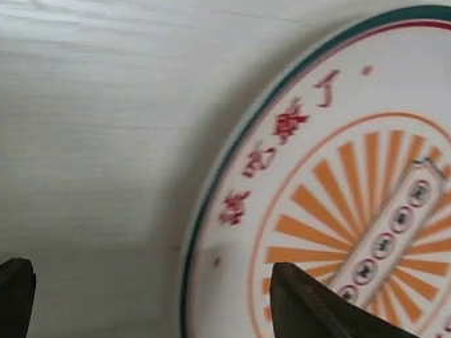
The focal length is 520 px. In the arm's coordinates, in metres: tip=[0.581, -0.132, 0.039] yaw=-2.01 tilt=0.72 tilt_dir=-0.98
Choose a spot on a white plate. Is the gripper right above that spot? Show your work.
White plate: at (391, 169)
Where the gripper would land: (127, 252)
Error right in the picture ≈ 0.107 m
Error up in the picture ≈ 0.019 m
Picture right, in the arm's axes = (cos(yaw), sin(yaw)) = (cos(-2.01), sin(-2.01)) = (-0.425, -0.905)
Picture up, in the arm's axes = (-sin(yaw), cos(yaw)) = (0.905, -0.425)
Move = error right · picture right + error up · picture up = 0.107 · (-0.425, -0.905) + 0.019 · (0.905, -0.425) = (-0.028, -0.105) m
New position = tip + move = (0.581, -0.132) + (-0.028, -0.105) = (0.553, -0.237) m
Length of the move = √((-0.028)² + (-0.105)²) = 0.109 m
Lined up (within 0.02 m)? 0.109 ≥ 0.02, so no
